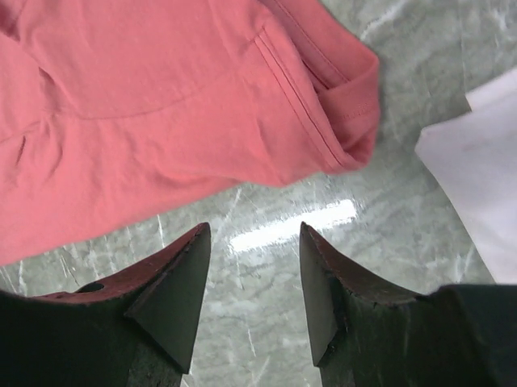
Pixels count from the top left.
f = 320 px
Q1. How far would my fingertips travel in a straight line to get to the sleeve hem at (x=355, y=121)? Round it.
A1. 8 centimetres

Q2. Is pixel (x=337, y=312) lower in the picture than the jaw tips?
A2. yes

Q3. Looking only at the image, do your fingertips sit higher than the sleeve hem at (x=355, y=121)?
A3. no

